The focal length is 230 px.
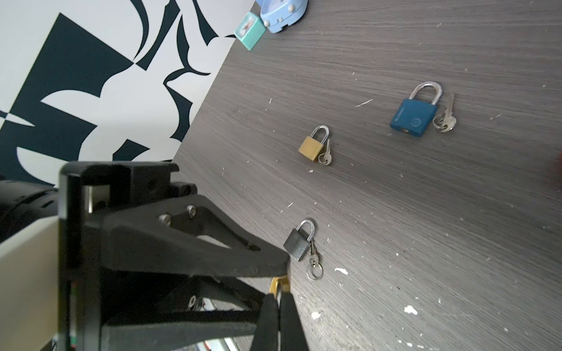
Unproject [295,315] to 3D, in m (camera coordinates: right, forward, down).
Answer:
(0.005, 0.078, 0.045)

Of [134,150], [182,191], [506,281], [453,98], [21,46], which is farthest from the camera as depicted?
[134,150]

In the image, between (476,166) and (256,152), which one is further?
(256,152)

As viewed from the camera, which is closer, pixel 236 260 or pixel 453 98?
pixel 236 260

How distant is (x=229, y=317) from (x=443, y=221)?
0.747ft

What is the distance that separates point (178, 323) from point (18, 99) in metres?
0.61

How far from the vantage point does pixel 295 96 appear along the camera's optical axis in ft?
1.33

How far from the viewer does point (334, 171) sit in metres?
0.32

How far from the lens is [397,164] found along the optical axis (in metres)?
0.27

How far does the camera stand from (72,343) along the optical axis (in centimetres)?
10.2

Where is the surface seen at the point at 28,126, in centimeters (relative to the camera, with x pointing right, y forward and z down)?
(-51.9, 45.6, -9.4)

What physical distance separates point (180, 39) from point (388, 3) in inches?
19.18

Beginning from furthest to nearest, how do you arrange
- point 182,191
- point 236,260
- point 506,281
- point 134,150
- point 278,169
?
point 134,150 → point 278,169 → point 506,281 → point 182,191 → point 236,260

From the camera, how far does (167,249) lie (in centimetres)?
9.5

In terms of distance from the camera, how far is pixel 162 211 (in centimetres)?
11.4

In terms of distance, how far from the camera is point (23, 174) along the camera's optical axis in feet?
1.56

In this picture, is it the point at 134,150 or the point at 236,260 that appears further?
the point at 134,150

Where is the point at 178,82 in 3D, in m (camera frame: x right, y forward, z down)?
(-0.280, 0.609, -0.237)

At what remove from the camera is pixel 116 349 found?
95 millimetres

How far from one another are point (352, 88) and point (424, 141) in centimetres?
13.1

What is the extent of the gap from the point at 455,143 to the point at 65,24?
688mm

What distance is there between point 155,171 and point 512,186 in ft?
0.97

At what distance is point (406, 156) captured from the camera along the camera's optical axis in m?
0.27
